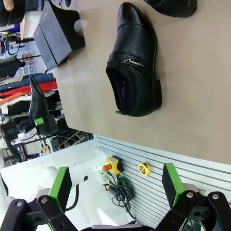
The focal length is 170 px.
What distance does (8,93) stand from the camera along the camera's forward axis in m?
1.620

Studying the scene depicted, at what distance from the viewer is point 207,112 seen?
302mm

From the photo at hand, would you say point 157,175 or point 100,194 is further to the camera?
point 100,194

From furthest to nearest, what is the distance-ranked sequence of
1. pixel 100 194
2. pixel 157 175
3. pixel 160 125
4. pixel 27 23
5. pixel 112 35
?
pixel 27 23 > pixel 100 194 > pixel 157 175 > pixel 112 35 > pixel 160 125

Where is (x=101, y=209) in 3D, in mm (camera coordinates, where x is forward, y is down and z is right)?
(1146, 685, -102)

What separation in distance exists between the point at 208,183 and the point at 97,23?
0.638m

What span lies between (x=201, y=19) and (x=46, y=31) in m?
0.677

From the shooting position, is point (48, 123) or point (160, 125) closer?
point (160, 125)

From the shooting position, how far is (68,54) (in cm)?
64.3

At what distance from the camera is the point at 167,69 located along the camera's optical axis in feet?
1.174

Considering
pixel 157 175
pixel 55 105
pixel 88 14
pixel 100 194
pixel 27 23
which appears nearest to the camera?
pixel 88 14

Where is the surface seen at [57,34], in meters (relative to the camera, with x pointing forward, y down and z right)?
(0.622, -0.327, -0.229)

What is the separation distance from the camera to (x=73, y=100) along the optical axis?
35.29 inches

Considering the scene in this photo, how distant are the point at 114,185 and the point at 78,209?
4.486ft

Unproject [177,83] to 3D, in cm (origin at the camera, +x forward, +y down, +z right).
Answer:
(34.6, -6.6, 12.9)

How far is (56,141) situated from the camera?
3629 millimetres

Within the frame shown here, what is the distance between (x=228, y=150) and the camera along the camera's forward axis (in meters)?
0.276

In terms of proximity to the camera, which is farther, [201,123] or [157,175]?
[157,175]

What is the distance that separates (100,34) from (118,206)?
1117 millimetres

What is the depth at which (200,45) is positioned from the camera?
0.904ft

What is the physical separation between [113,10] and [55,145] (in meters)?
3.550

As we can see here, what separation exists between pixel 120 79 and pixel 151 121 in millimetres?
149

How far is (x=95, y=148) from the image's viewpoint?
1.169 m
